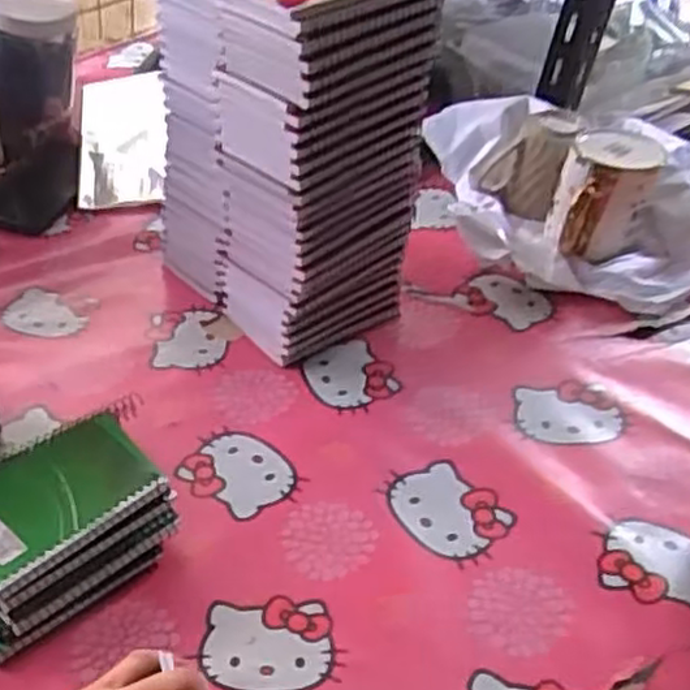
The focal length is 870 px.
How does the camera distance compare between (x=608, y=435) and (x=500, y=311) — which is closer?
(x=608, y=435)

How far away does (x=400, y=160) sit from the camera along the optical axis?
2.277 ft

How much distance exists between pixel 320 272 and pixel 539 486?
22.6 cm

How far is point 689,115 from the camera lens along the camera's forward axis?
1303 millimetres

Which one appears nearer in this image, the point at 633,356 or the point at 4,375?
the point at 4,375

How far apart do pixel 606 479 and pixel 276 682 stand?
29.3 centimetres

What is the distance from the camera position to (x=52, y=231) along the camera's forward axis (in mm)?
845

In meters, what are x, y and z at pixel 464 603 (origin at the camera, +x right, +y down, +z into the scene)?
(0.075, 0.170, 0.568)

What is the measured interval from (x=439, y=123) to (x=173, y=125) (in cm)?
37.5

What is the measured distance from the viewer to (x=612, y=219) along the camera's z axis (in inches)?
33.47

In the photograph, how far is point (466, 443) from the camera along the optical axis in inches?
26.57

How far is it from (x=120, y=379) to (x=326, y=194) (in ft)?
0.728

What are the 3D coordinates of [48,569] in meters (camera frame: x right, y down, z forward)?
(-0.177, 0.135, 0.486)

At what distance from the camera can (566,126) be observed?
87.5 centimetres

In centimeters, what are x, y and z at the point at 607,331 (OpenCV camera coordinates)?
(21.6, -0.6, 79.8)

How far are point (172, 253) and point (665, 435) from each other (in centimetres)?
44.2

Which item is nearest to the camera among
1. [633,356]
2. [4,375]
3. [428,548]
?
[428,548]

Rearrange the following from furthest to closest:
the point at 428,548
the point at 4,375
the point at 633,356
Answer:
the point at 633,356, the point at 4,375, the point at 428,548

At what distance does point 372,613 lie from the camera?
55.2 cm

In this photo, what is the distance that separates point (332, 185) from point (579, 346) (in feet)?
0.877

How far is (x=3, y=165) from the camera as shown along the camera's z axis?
88.4 cm

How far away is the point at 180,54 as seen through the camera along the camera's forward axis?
0.679 meters

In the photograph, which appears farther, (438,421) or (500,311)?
(500,311)
